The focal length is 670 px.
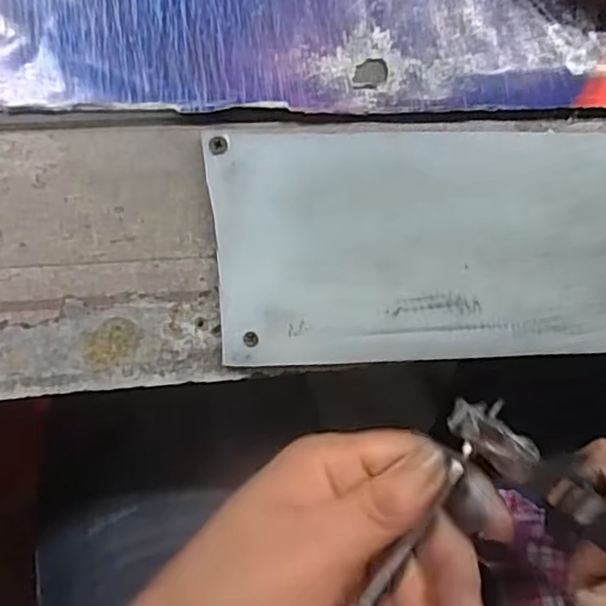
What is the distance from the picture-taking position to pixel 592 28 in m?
0.286

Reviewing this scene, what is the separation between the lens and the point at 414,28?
0.280 metres

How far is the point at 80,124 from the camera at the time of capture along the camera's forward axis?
0.888ft

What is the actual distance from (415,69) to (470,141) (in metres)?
0.038

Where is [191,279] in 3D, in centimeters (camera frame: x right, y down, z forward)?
(-4.4, -1.0, 27.3)

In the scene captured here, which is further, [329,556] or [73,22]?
[73,22]

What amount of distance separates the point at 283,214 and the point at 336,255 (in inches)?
1.06

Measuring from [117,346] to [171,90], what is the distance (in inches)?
4.09

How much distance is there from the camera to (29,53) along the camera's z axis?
0.267 m

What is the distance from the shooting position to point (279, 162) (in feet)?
0.875

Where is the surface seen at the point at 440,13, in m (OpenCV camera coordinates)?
(0.059, -0.123, 0.280)

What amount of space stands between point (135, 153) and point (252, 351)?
92 millimetres

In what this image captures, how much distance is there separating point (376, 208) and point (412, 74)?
0.199ft

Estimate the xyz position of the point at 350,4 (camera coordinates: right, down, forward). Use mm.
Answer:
(20, -125, 278)

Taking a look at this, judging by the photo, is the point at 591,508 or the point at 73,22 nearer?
the point at 591,508

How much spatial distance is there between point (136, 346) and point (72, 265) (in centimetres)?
4.1

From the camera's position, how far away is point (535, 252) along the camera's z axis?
0.911 ft

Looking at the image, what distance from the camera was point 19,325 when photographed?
0.267 m

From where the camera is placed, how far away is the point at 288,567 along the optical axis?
8.52 inches

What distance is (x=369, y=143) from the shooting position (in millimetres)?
269
